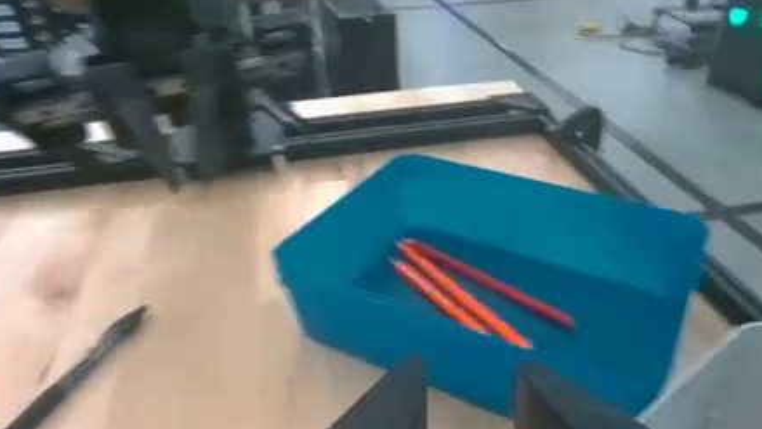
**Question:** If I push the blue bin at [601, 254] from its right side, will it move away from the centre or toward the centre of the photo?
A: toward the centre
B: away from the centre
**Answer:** A

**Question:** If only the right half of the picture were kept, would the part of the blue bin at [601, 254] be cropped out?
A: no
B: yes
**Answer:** A

